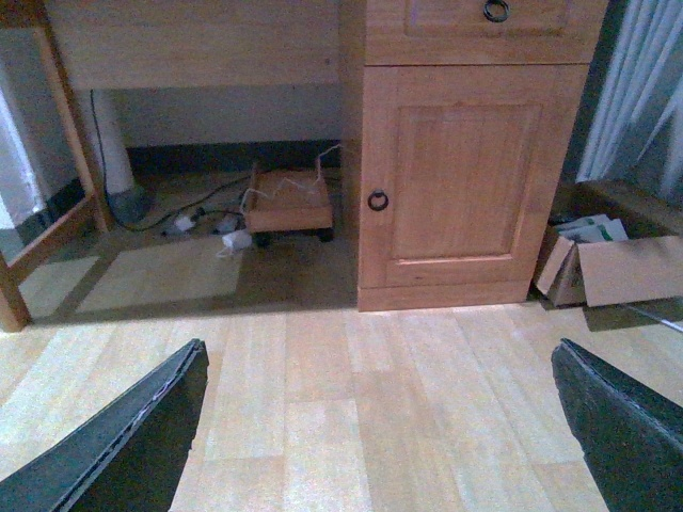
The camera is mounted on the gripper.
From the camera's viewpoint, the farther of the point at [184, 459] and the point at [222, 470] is the point at [222, 470].
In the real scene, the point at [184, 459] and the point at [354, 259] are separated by 0.94 m, point to point.
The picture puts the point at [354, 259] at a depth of 1.02 m.
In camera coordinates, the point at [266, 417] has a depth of 0.74 m.
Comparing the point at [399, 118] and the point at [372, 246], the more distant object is the point at [372, 246].
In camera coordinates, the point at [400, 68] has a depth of 0.73 m.
